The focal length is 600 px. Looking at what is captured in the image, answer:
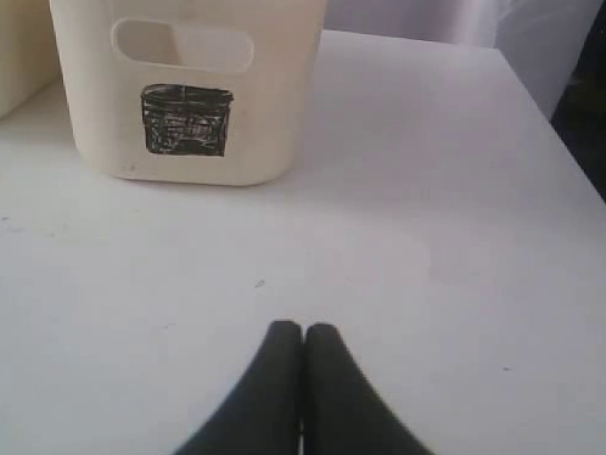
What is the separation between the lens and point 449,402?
0.314 metres

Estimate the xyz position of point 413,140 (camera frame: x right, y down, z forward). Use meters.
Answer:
(0.098, -0.077, 0.531)

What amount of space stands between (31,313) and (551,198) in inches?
15.01

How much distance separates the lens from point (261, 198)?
1.434 ft

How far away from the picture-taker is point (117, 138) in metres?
0.395

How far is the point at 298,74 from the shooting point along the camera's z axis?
1.169 ft

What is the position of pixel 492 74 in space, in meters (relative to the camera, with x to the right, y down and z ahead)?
(0.209, -0.169, 0.659)

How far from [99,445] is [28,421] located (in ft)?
0.118

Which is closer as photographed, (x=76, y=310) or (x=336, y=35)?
(x=76, y=310)

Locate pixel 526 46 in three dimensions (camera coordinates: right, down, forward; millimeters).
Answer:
(289, -234, 772)

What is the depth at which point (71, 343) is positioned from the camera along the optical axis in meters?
0.317

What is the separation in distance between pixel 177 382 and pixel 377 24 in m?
0.581

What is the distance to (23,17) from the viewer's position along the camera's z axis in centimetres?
46.5

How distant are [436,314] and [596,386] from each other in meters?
0.092

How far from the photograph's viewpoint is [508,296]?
1.260ft

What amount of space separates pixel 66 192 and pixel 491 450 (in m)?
0.315

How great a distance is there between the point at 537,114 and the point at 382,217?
0.835 feet

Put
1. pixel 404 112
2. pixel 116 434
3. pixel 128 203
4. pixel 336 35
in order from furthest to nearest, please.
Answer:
1. pixel 336 35
2. pixel 404 112
3. pixel 128 203
4. pixel 116 434

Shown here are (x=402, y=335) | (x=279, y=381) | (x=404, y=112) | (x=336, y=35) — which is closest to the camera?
(x=279, y=381)

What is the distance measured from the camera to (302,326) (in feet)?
1.107

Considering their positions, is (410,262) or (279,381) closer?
(279,381)

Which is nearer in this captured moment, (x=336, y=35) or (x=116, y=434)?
(x=116, y=434)

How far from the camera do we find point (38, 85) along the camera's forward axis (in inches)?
20.73
